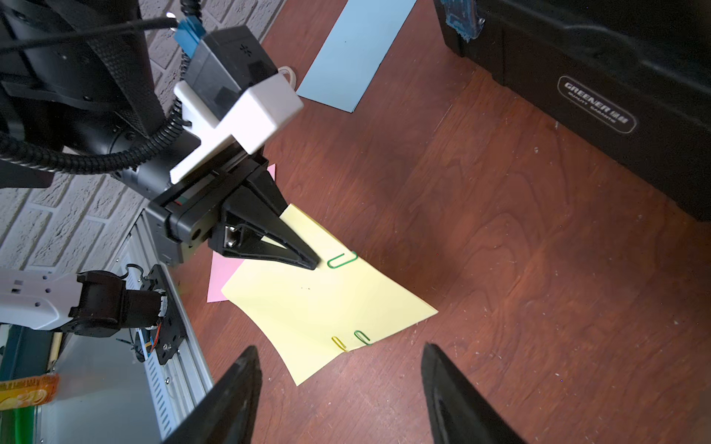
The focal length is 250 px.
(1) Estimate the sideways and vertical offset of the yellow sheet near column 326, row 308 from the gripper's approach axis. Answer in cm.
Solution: Go 1.8 cm to the left and 9.4 cm down.
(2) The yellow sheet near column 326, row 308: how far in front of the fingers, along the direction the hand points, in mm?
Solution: I'd say 118 mm.
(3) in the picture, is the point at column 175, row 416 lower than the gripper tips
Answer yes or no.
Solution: Yes.
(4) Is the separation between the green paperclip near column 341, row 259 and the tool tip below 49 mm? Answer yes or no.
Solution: no
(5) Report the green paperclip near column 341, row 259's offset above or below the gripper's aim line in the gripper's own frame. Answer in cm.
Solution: It's 3.0 cm down in the gripper's frame.
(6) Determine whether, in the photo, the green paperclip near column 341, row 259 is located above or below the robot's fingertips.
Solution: The green paperclip near column 341, row 259 appears above the robot's fingertips in the photo.
